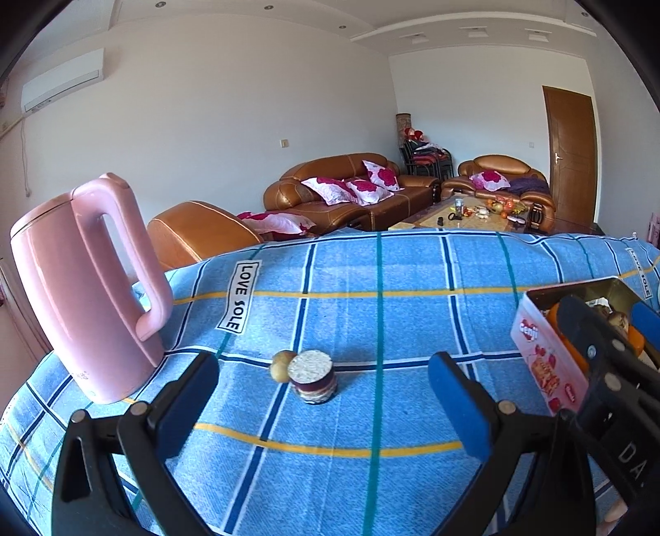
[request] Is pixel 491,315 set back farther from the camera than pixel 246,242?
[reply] No.
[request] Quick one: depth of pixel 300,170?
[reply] Approximately 2.34 m.
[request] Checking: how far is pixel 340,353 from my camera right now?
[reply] Approximately 0.22 m.
